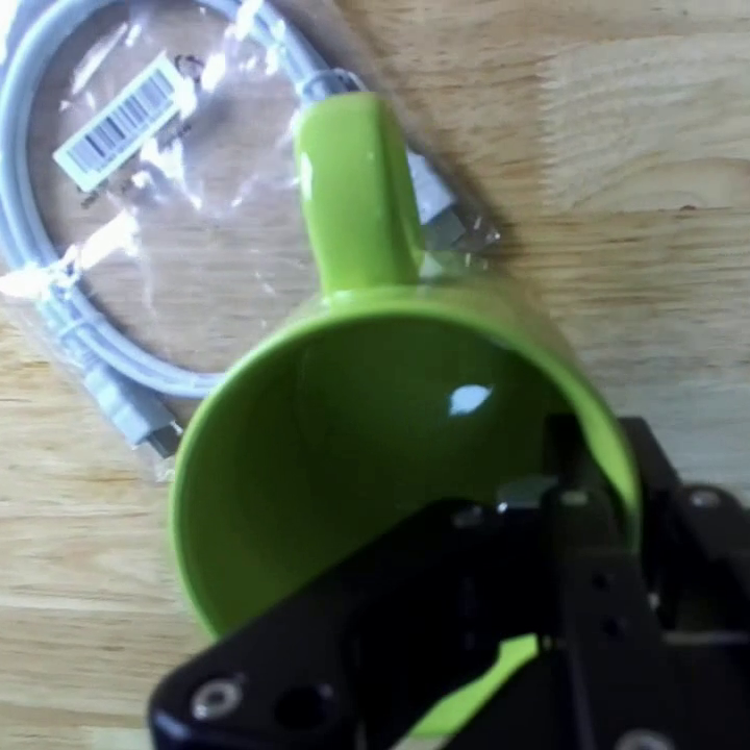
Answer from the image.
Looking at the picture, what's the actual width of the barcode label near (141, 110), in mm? 16 mm
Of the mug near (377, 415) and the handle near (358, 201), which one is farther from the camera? the mug
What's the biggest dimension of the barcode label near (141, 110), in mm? 49 mm
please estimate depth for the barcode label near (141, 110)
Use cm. 24 cm
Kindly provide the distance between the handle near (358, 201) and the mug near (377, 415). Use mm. 88 mm
